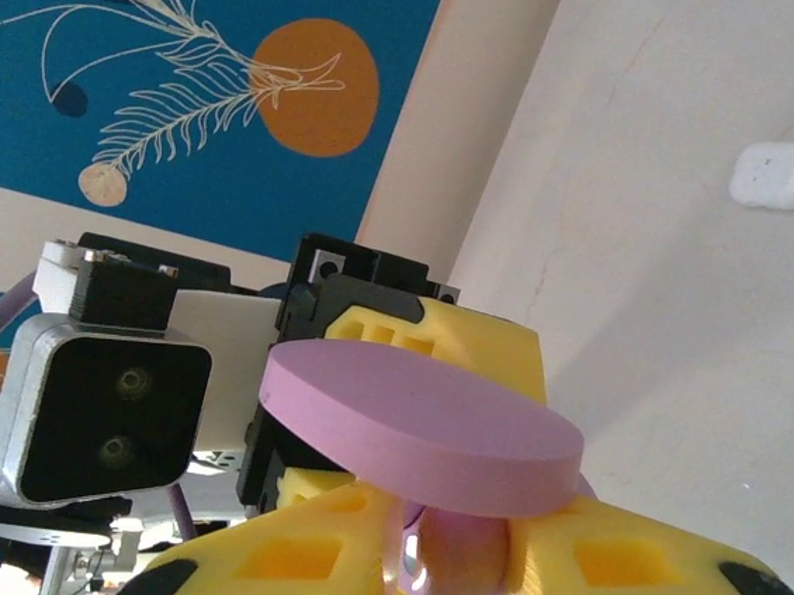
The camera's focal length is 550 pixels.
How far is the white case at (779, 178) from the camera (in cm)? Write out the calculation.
True size ≈ 4.6 cm
Endpoints: (779, 142), (779, 210)
Apparent size = 210 - 142 = 68 px
Distance from the camera = focal length × true size / apparent size = 550 × 4.6 / 68 = 37.2 cm
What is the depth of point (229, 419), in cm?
17.6
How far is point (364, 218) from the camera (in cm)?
76.1
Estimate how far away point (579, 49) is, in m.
0.628
